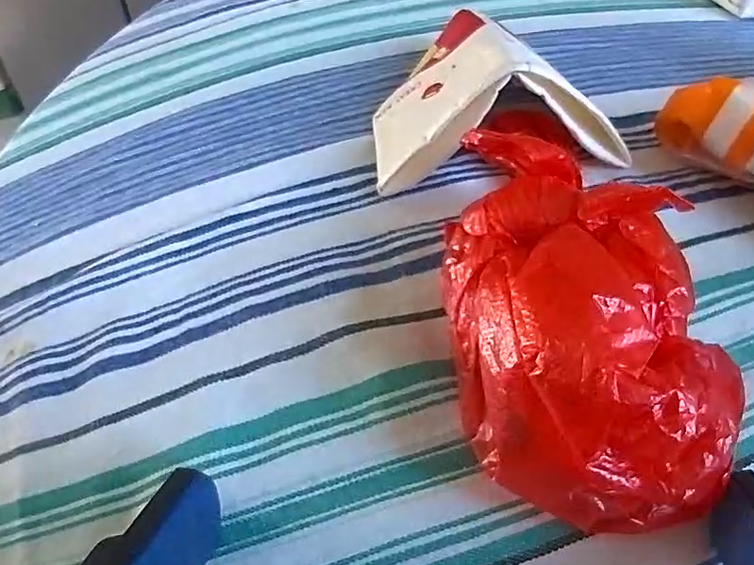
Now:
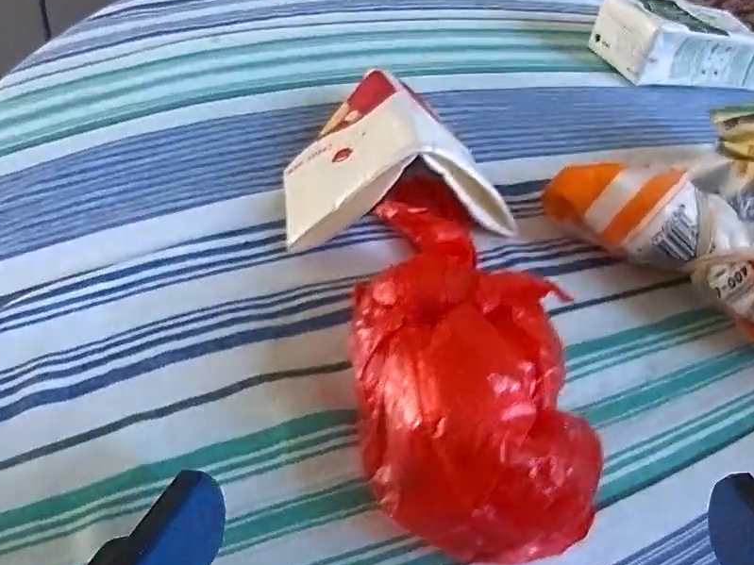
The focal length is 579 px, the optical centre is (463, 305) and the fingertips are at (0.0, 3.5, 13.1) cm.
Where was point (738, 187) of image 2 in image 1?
out of view
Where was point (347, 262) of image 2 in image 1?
[444, 202]
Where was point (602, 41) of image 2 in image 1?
out of view
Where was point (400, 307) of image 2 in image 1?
[492, 235]
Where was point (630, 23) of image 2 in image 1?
out of view
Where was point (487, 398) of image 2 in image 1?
[594, 323]
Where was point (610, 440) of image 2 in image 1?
[751, 384]
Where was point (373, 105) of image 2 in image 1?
[461, 39]
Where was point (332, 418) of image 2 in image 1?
[430, 369]
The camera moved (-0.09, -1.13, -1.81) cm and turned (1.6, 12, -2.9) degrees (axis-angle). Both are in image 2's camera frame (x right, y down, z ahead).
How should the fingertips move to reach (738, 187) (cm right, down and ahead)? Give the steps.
Match in image 1: out of view, so can't triangulate
Depth by eye: about 20.2 cm
Right of the camera: about 10.6 cm
Down from the camera: about -4.6 cm
From the fingertips = (right, down, depth) - fingertips = (10.6, -4.6, 20.2) - (0.0, 3.5, 13.1) = (10.6, -8.1, 7.1) cm
Would closing now pinch that exact spot? no
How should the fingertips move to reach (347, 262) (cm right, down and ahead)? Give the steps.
Match in image 1: (444, 202)
Lens distortion: small
Without the rotation = (444, 202) rotated by (-1.6, -12, 2.9) degrees = (325, 212)
Shift in y = 212 - 262 = -50 px
Pixels from centre = 212 - 305 = -93 px
Depth = (focal length * move down - pixels from centre * move ahead) / shift = (579 * (-1.13) - (-93) * (-1.81)) / (-50) = (-654.27 - 168.33) / (-50) = -822.6 / (-50) = 16.5 cm
Right of the camera = (x - centre x) * depth / focal length = (347 - 463) * 16.5 / 579 = -3.3 cm
Down from the camera = (y - centre y) * depth / focal length = (262 - 305) * 16.5 / 579 = -1.2 cm
From the fingertips = (right, down, depth) - fingertips = (-3.3, -1.2, 16.5) - (0.0, 3.5, 13.1) = (-3.3, -4.7, 3.4) cm
Would closing now pinch that exact spot? no
